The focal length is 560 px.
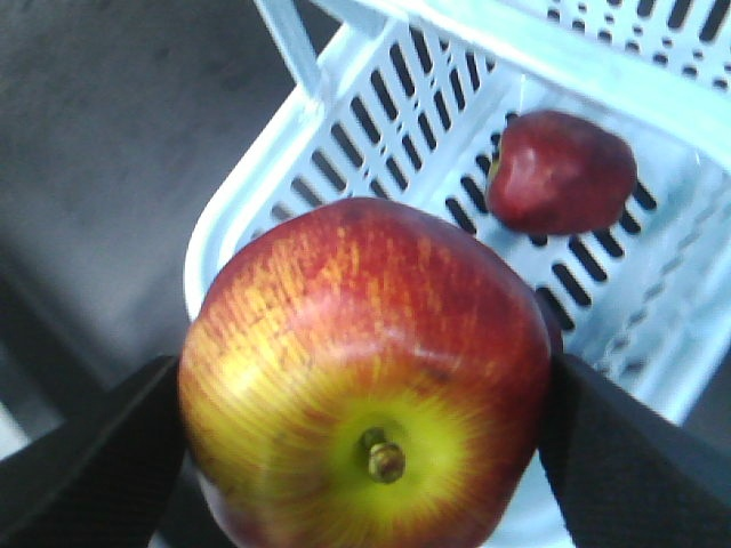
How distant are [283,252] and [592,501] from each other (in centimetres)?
6.3

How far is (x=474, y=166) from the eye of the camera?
1.282 ft

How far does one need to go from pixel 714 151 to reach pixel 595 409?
8.1 cm

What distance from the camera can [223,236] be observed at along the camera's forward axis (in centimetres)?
26.3

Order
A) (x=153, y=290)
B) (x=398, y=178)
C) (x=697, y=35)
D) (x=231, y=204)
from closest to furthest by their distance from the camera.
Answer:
(x=231, y=204) → (x=697, y=35) → (x=398, y=178) → (x=153, y=290)

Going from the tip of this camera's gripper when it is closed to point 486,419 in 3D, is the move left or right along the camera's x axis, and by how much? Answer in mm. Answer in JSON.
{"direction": "right", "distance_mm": 21}

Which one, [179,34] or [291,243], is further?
[179,34]

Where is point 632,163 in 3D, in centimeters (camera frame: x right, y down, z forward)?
(15.6, -5.5, 32.8)

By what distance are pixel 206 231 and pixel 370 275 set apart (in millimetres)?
177

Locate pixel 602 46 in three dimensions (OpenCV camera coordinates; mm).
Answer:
(66, -58, 155)

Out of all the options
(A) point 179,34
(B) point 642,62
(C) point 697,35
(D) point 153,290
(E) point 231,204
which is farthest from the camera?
(A) point 179,34

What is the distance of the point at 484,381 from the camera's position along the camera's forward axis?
9.6 cm

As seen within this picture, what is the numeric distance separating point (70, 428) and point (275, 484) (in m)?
0.033

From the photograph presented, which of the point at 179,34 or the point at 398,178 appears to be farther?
the point at 179,34

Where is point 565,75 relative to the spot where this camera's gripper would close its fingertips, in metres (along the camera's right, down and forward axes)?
(0.056, -0.080, 0.034)

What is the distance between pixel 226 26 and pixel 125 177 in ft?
0.524

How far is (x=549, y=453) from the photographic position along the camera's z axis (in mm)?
86

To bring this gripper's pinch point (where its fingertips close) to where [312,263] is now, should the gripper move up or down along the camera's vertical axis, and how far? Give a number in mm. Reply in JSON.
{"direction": "up", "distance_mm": 29}

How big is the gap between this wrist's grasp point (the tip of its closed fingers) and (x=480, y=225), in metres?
0.281

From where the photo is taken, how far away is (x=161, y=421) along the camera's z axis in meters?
0.094

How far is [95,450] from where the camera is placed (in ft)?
0.254

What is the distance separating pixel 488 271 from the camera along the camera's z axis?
107 mm

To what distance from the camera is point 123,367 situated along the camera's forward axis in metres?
0.423

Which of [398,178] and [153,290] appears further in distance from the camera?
[153,290]

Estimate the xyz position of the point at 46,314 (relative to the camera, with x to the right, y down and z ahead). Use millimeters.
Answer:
(-245, 44, 450)

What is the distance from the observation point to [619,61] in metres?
0.152

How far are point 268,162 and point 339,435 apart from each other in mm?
193
